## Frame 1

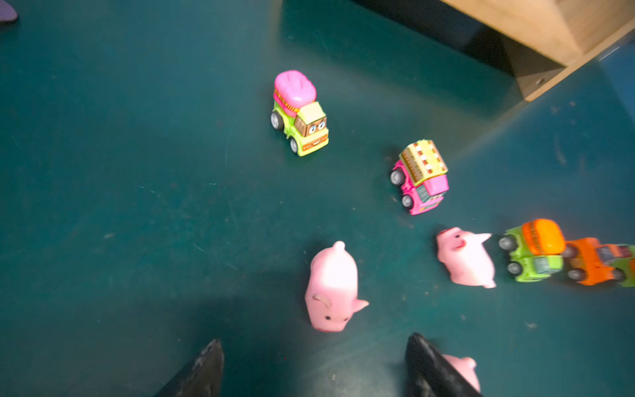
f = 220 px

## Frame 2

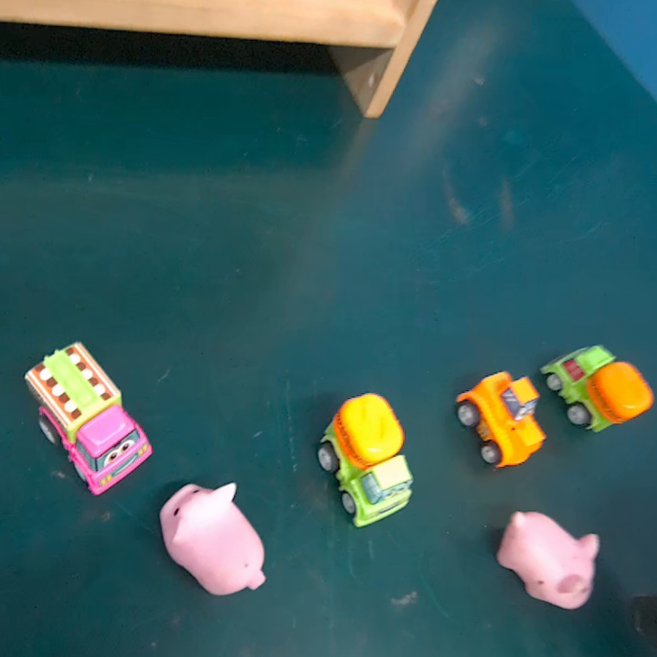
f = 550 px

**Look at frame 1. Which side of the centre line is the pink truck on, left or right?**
right

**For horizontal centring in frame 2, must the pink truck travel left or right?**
right

